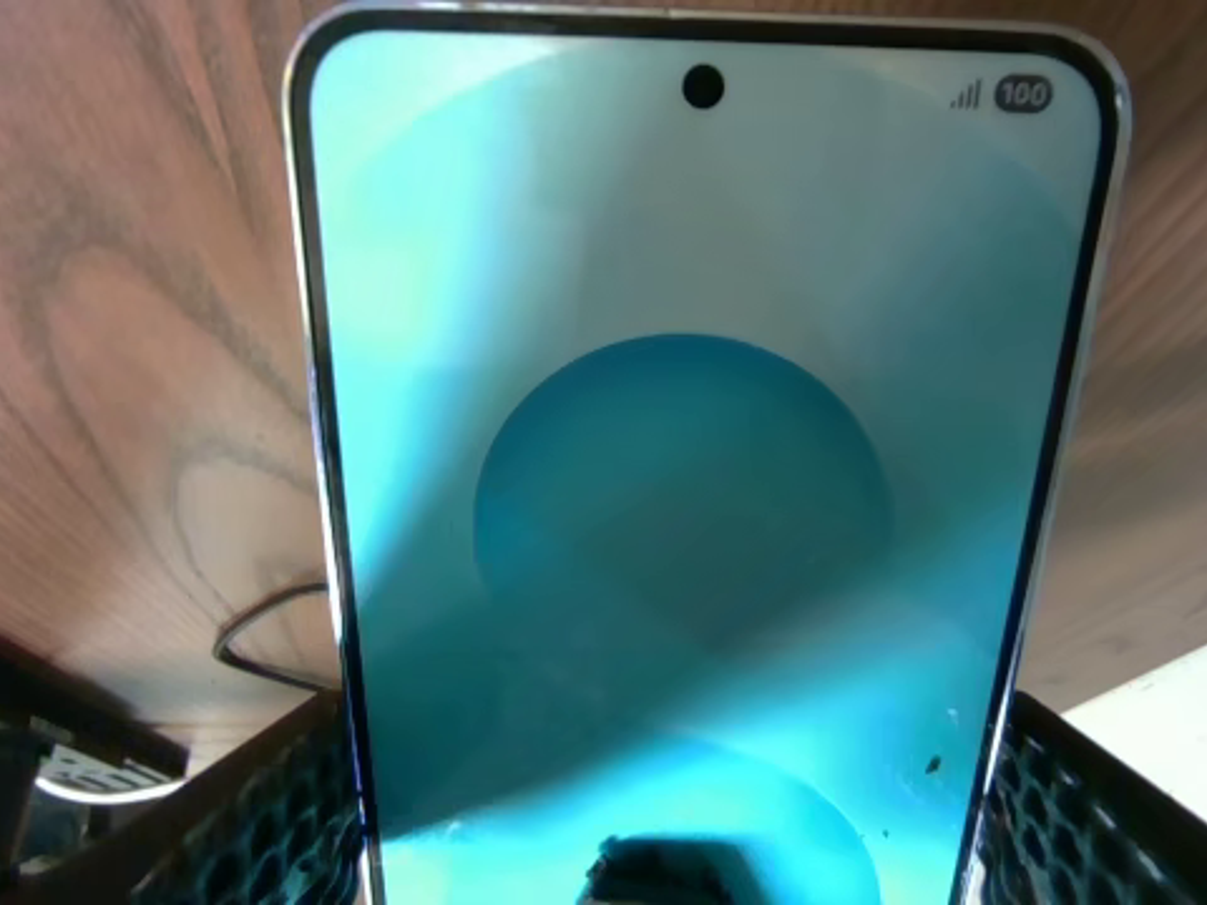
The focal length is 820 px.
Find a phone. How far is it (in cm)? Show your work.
Position in the image: (700, 242)
Edge pixels: (320, 456), (1057, 456)
Size in the image = 1057 - 320 = 737 px
Real size ~ 7.0 cm
Depth = focal length * real size / size in the image = 820 * 7.0 / 737 = 7.8 cm
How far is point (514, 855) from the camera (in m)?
0.094
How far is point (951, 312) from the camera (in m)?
0.072
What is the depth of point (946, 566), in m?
0.080
